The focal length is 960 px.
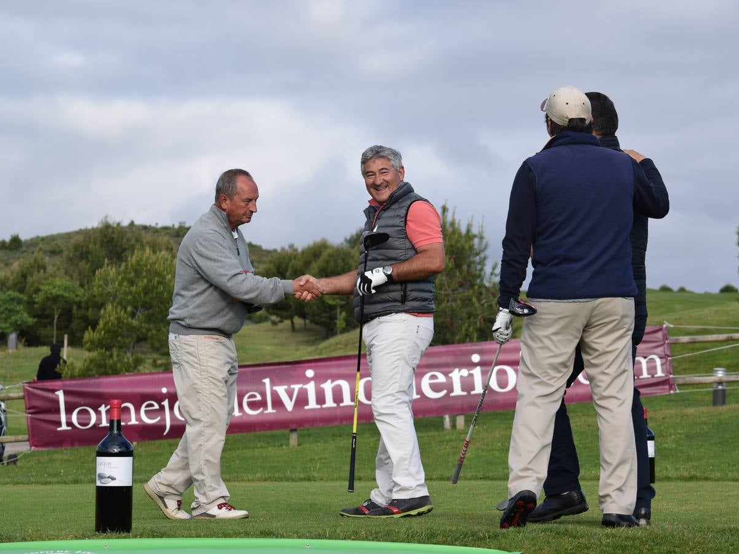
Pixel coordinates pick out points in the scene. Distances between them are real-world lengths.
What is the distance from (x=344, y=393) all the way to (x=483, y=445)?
2.26 meters

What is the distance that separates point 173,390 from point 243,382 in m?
1.05

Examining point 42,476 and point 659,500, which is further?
point 42,476

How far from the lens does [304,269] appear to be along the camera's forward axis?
62.1 metres

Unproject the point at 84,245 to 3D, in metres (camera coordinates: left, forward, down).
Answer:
(20.58, 69.18, -2.24)

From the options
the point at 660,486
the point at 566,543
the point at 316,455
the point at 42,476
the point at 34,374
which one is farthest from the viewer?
the point at 34,374

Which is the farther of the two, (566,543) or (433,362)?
(433,362)

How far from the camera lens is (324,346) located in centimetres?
3887

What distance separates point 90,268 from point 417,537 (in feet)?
207

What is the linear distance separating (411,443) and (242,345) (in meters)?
45.7

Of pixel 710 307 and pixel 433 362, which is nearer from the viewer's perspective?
pixel 433 362

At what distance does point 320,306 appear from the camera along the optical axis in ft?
177

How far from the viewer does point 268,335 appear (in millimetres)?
58857

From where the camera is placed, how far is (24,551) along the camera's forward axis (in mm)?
3960

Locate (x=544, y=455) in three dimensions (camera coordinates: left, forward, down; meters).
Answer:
(-0.86, 4.68, 0.87)

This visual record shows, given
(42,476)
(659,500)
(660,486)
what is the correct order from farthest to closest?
(42,476) > (660,486) > (659,500)

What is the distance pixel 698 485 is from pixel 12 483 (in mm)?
7187

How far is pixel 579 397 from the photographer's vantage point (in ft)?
48.7

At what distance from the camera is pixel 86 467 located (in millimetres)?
14441

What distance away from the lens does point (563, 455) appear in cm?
512

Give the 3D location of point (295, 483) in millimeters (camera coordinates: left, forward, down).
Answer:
(759, 9869, 2131)

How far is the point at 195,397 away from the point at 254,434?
12.8m

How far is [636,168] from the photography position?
4.89m
